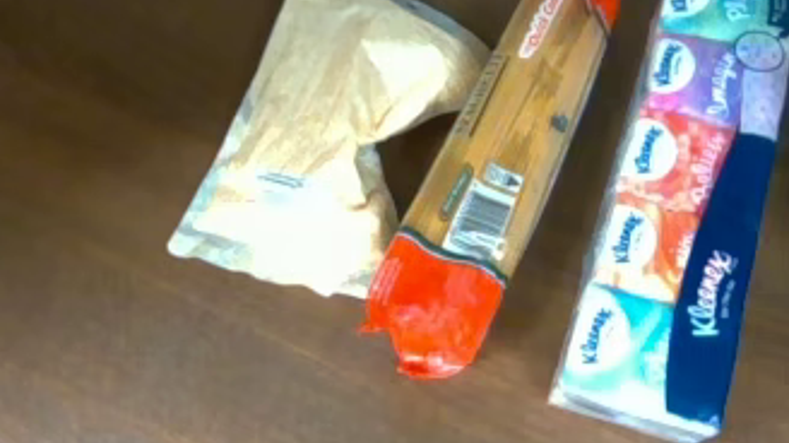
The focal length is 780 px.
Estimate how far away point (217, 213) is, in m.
0.47
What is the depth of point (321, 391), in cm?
43.1
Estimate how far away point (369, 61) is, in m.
0.47
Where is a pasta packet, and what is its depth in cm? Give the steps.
Location: (503, 169)
Endpoints: (462, 112), (561, 162)
Size in pixels = √((561 - 462)² + (162 - 112)²) = 111 px
Real size ≈ 6.5 cm
Depth = focal length × real size / size in pixels = 780 × 6.5 / 111 = 45.7 cm
